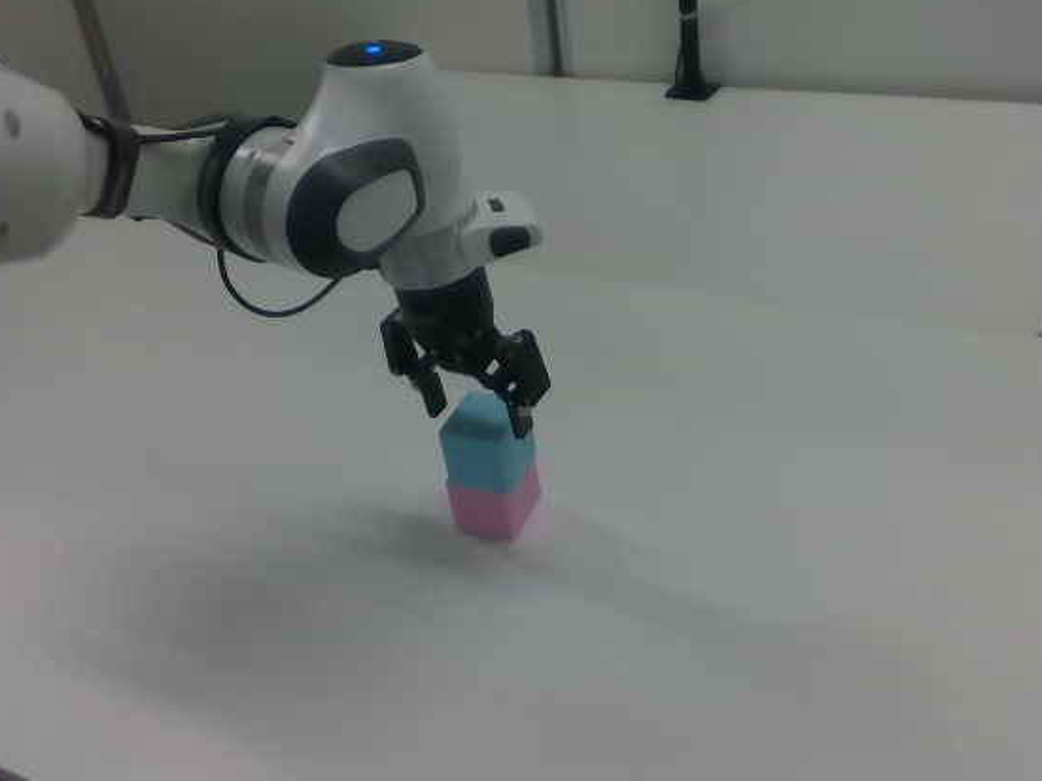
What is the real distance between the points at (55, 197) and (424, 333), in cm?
35.6
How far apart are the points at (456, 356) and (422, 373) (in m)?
0.055
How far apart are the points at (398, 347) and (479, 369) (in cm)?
8.8
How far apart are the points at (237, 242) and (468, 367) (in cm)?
22.3
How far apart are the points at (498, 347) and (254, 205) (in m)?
0.242
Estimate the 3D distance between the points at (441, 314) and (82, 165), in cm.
33.4
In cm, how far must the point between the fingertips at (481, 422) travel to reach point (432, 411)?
4.6
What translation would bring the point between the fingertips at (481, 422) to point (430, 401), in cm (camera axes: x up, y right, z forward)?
1.8, -4.5, 0.6
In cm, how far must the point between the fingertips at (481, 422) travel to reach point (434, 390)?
5.1
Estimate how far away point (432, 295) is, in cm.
88.1
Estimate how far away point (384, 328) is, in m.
0.969
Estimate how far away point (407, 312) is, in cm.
90.3
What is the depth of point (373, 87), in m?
0.776
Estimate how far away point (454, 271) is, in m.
0.867
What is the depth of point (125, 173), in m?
0.758
